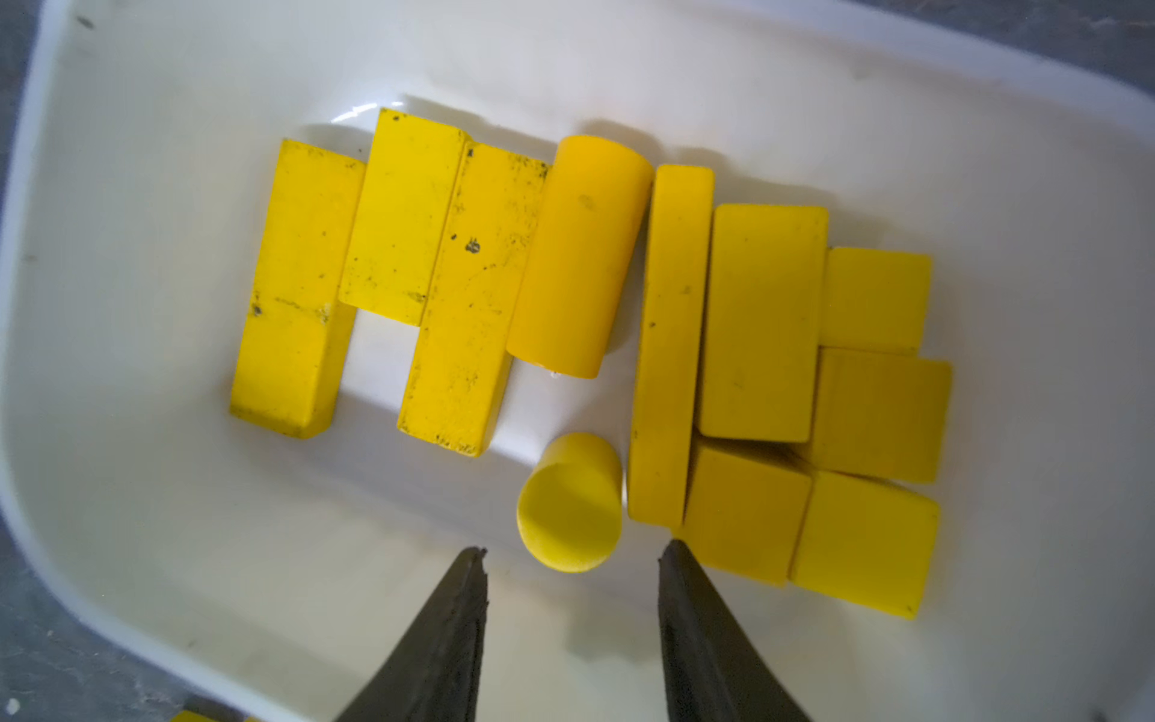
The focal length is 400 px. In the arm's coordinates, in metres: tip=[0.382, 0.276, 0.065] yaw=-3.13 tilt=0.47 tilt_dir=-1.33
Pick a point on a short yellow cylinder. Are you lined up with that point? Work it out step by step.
Short yellow cylinder: at (570, 506)
Spot straight below the gripper: (577, 544)
Error right in the image ≈ -0.003 m
Error up in the image ≈ 0.010 m
Image right, in the arm's axes = (cos(yaw), sin(yaw)) = (cos(-3.13), sin(-3.13)) = (-1.000, -0.012)
Image up, in the arm's axes = (-sin(yaw), cos(yaw)) = (0.012, -1.000)
Move = error right * image right + error up * image up = -0.003 * (-1.000, -0.012) + 0.010 * (0.012, -1.000) = (0.003, -0.010) m
New position = tip + move = (0.382, 0.276) + (0.003, -0.010) = (0.385, 0.266) m
Length of the move = sqrt(0.003^2 + (-0.010)^2) = 0.010 m
Lined up (within 0.02 m)? 0.010 < 0.02, so yes
